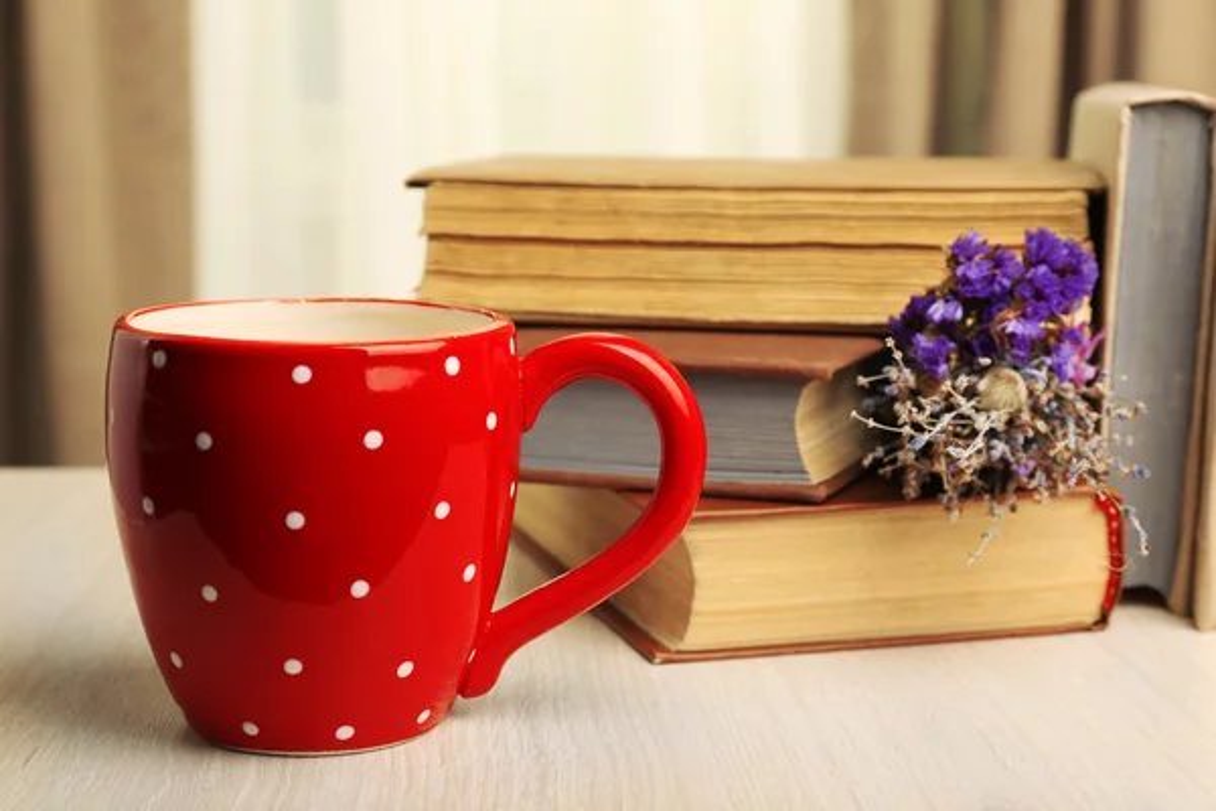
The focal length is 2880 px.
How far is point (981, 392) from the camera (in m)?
0.82
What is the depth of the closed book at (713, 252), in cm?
88.0
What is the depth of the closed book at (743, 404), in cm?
83.7
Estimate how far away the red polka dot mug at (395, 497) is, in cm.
72.1
